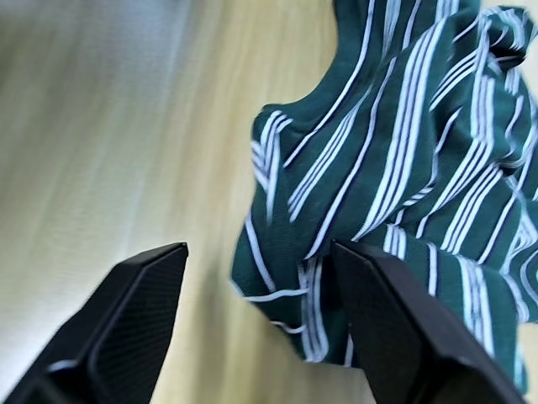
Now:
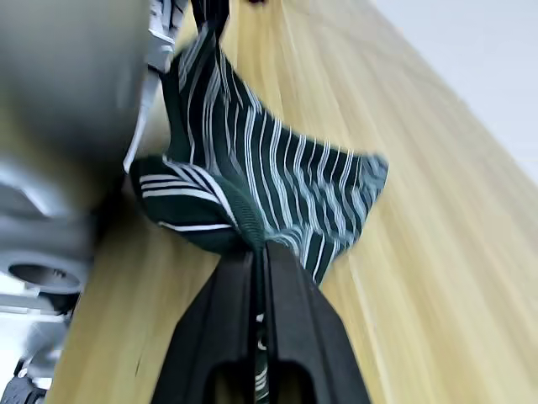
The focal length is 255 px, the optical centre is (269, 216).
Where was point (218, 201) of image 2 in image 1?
moved
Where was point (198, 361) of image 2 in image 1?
on the gripper
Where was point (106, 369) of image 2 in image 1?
out of view
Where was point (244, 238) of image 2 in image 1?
on the gripper
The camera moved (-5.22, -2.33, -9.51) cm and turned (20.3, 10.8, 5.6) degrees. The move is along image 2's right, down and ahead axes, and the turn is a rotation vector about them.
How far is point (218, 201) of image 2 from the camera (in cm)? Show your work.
Same point in image 1: it moved, so can't triangulate
Estimated depth ~ 9.6 cm
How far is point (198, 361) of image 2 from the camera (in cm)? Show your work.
Same point in image 1: it moves with the camera, so can't triangulate
Estimated depth ~ 5.6 cm
